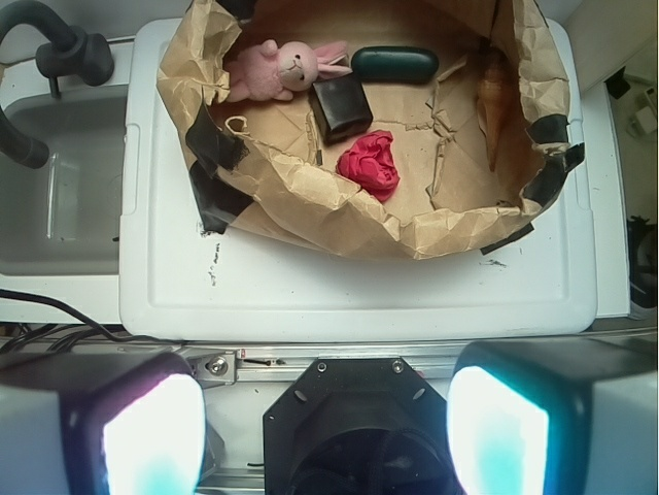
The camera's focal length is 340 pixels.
How far would I have to move to get from the spot at x=131, y=231 to the paper ball @ x=371, y=162 in a straight line? In cm, please. Just the number.

21.0

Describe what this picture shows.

An open brown paper bag patched with black tape sits on a white surface beside a grey sink, holding a pink stuffed bunny, a dark green rounded case, a black block, a crumpled red item and a brownish-orange object, with parts of a gripper at the bottom.

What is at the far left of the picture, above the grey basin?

It is a dark grey faucet.

From where the camera stands, is the spot at x=223, y=316 or the spot at x=520, y=50 closer?

spot at x=520, y=50

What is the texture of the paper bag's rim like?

Crinkled and creased

